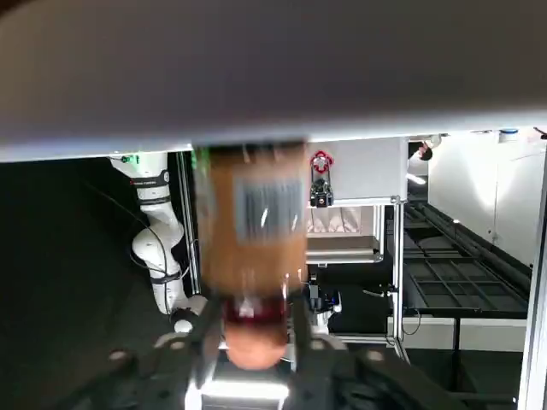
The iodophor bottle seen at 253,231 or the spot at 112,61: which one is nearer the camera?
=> The spot at 112,61.
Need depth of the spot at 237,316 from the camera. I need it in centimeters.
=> About 12.6 cm.
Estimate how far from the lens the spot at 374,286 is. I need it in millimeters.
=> About 1850 mm.
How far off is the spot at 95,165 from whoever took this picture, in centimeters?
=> About 109.1 cm.
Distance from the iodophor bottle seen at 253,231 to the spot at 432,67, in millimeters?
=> About 70 mm.
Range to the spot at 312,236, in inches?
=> About 28.1 in.
